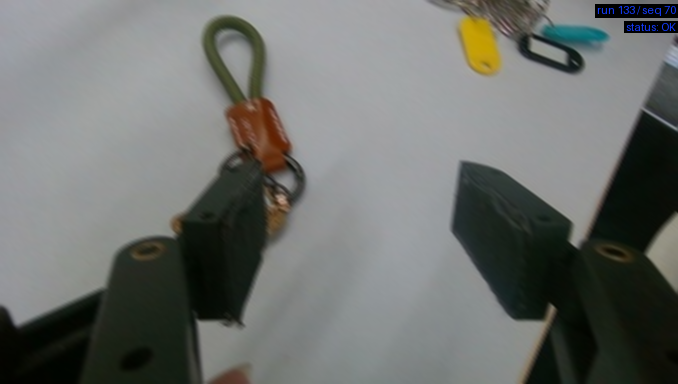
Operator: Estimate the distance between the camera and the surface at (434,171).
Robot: It's about 18.9 cm away.
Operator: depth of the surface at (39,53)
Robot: 18.8 cm or so.
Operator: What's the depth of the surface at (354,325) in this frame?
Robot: The surface at (354,325) sits about 15.2 cm away.
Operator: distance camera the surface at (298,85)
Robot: About 20.1 cm from the camera.
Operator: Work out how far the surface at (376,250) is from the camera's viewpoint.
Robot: Its depth is about 16.7 cm.
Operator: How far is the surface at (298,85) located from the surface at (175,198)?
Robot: I'd say 9.2 cm.
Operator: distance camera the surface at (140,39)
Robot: Looks like 20.0 cm.
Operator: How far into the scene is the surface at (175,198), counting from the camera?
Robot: The camera is 16.5 cm from the surface at (175,198).
